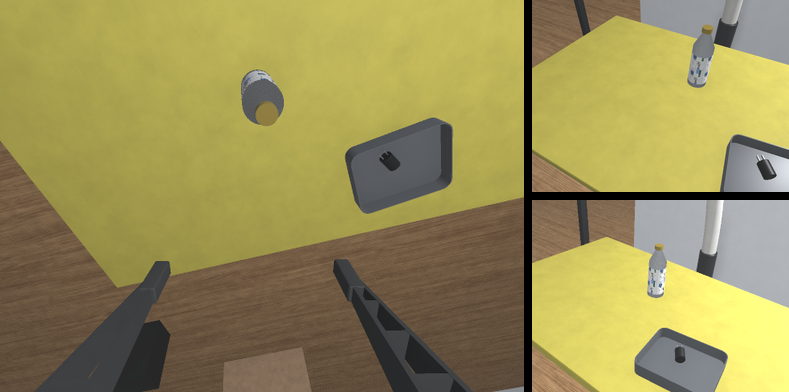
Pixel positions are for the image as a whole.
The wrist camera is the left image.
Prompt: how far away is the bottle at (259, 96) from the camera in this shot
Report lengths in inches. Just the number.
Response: 14.4

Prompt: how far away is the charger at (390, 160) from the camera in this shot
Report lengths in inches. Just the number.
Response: 23.3

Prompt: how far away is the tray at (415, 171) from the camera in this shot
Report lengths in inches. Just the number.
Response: 25.4

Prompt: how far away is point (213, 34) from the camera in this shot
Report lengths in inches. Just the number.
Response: 18.2

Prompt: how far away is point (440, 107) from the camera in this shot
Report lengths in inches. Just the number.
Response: 22.4

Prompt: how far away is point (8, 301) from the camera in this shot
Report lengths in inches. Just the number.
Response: 78.1

